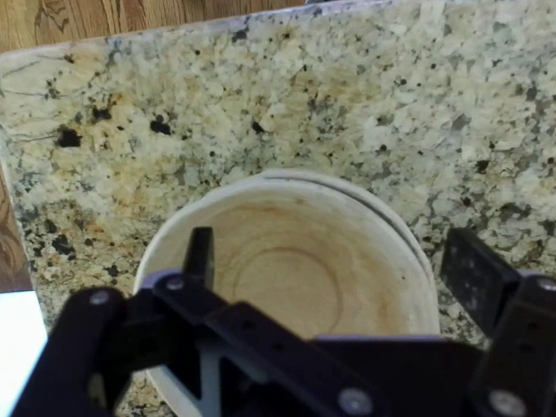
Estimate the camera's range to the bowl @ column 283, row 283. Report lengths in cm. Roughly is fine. 34
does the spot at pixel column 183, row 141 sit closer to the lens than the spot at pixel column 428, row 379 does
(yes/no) No.
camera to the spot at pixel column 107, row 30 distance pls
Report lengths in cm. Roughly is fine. 130
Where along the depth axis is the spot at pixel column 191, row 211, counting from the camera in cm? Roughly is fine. 28
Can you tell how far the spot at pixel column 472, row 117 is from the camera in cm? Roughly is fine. 32
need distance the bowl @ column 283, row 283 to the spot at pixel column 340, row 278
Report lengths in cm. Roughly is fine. 5
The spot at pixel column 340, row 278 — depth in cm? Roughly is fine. 34
